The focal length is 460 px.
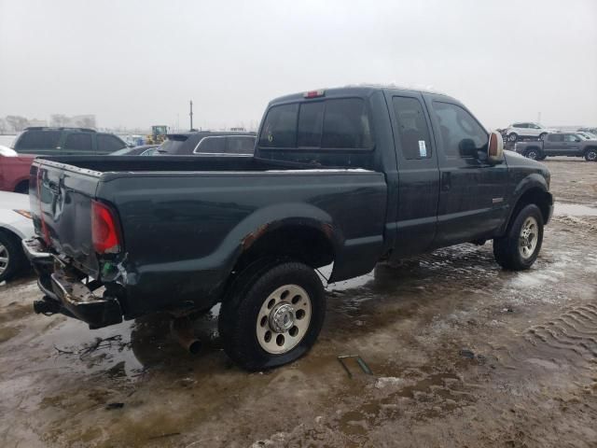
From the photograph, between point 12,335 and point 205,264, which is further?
point 12,335

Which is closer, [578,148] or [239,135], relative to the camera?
[239,135]

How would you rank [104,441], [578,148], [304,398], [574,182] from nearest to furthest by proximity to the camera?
[104,441] < [304,398] < [574,182] < [578,148]

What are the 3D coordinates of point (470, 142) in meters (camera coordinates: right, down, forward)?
(1.74, -0.83, 4.62)

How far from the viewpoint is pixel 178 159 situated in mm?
4613

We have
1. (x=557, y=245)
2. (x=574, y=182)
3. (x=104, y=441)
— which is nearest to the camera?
(x=104, y=441)

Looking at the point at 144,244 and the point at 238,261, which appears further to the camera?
the point at 238,261

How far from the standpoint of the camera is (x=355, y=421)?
2666 mm

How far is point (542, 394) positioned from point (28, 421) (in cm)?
316

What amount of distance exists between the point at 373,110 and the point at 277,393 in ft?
7.63

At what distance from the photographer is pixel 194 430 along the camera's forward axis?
257 centimetres

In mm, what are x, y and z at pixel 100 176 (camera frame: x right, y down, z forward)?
(-1066, -253, 2453)

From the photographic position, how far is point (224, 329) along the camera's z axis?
9.91 feet

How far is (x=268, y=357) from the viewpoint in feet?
10.4

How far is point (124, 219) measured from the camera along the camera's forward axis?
243cm

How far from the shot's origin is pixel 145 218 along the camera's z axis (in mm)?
2490

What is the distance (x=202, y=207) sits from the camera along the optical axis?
2670 mm

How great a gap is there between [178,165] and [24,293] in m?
2.04

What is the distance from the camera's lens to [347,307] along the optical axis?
177 inches

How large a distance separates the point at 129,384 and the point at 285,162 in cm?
244

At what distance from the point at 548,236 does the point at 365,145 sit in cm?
540

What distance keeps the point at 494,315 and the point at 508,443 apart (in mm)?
1943

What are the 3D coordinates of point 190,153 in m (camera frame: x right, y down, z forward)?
(-2.06, -1.34, 8.70)
